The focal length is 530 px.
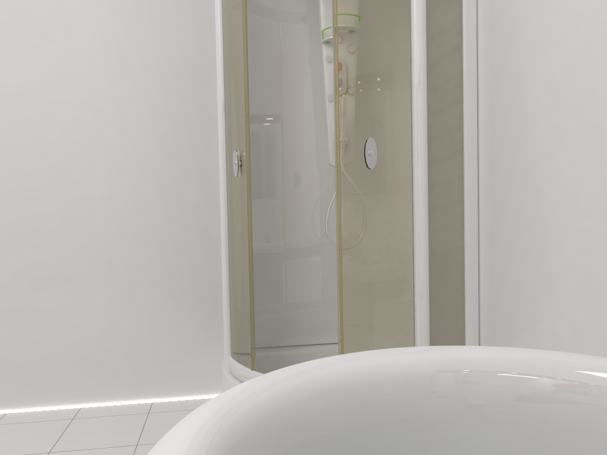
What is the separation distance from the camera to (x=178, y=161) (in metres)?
2.56

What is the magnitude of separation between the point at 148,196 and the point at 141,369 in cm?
85

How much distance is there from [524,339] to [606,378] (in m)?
0.70

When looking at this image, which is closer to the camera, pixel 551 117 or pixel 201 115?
pixel 551 117

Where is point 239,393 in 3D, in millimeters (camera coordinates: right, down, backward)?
(-100, 261, -829)

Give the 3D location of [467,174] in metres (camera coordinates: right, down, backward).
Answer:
(0.58, -0.19, -1.85)

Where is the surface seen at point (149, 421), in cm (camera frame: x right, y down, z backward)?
(-69, 87, -234)

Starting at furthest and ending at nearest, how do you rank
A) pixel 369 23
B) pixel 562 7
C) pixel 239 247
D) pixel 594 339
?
pixel 239 247 > pixel 369 23 > pixel 562 7 > pixel 594 339

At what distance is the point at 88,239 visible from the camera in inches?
99.0

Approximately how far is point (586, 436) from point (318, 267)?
5.87ft

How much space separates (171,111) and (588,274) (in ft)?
6.41

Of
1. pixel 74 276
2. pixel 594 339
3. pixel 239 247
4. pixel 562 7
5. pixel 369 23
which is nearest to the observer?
pixel 594 339

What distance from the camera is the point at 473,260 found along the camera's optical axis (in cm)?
187

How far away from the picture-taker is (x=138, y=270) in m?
2.55

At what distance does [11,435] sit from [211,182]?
1.40 meters

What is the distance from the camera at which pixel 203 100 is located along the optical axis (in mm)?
2570

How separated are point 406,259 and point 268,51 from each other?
135 centimetres

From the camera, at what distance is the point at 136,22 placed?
2.51m

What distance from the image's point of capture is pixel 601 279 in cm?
128

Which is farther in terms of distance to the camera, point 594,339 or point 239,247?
point 239,247

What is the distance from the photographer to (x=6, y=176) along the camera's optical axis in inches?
96.4

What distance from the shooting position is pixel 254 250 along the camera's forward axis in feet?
8.57

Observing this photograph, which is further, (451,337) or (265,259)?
(265,259)
